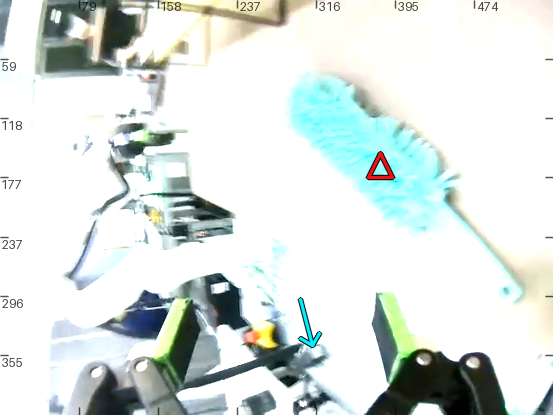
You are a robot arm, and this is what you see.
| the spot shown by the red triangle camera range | 381mm |
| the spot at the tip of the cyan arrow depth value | 808mm |
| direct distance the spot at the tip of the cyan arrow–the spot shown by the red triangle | 602mm |
